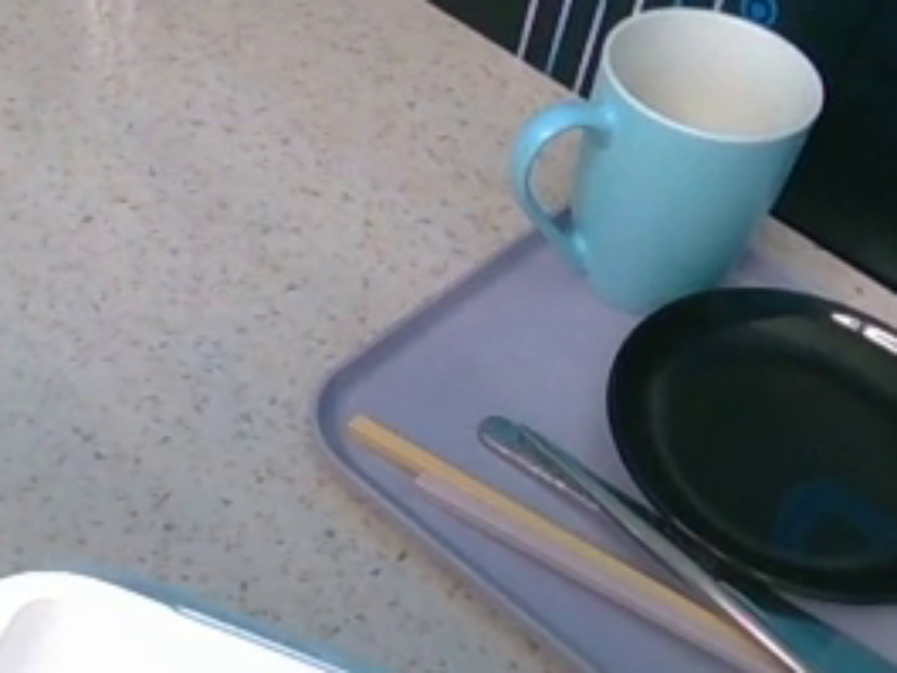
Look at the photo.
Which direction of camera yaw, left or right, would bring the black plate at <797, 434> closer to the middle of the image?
Right

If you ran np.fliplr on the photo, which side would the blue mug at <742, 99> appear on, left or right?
Left

